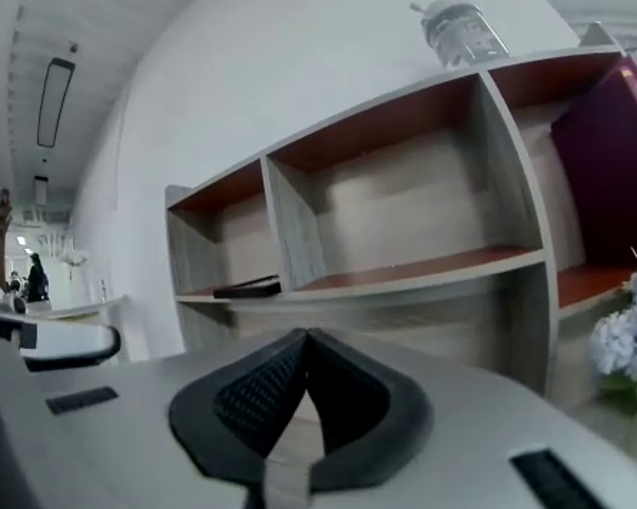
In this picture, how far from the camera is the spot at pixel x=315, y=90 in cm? Approx. 38.4 cm
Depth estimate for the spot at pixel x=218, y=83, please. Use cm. Approx. 52.1 cm
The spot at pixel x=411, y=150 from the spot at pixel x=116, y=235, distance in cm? Approx. 148.3 cm
